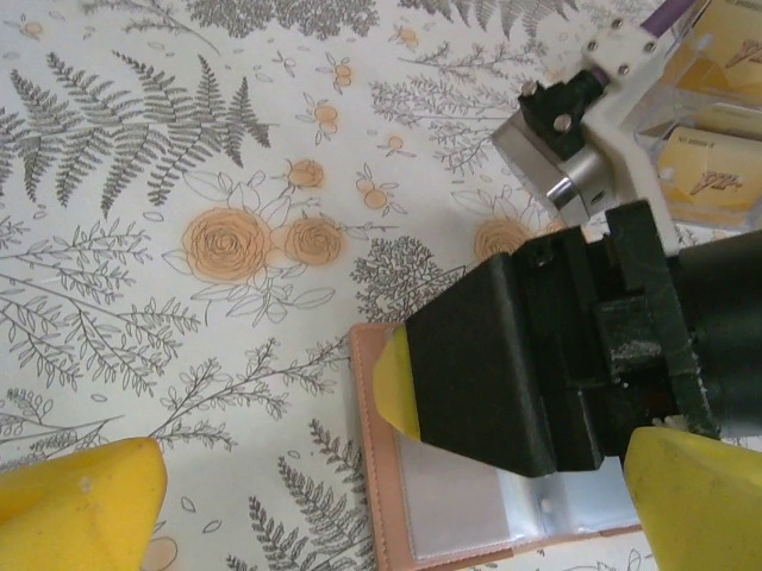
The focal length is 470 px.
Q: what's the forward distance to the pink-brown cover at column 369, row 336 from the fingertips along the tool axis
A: Estimated 11.6 cm.
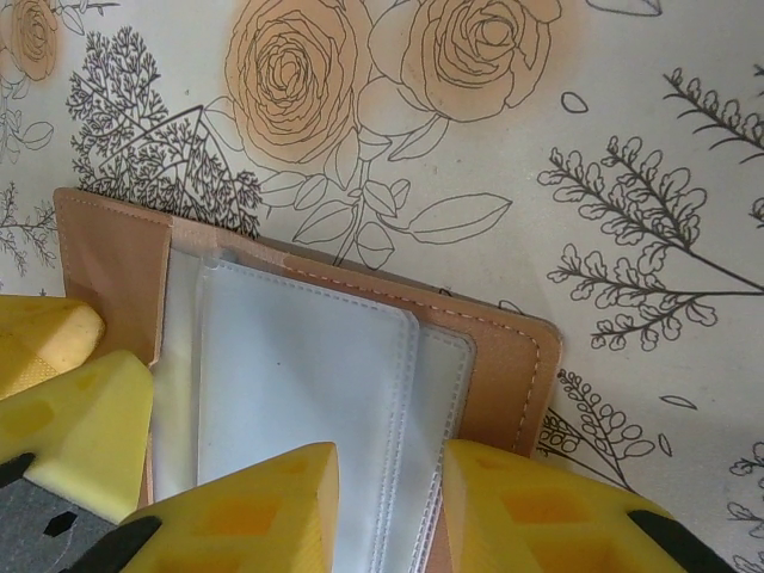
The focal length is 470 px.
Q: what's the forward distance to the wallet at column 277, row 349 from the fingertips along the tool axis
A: Estimated 2.5 cm.
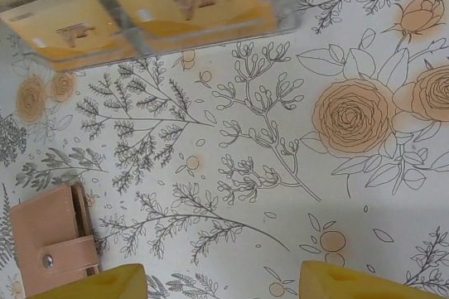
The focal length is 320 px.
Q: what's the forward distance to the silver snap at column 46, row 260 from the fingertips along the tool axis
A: Estimated 10.8 cm.
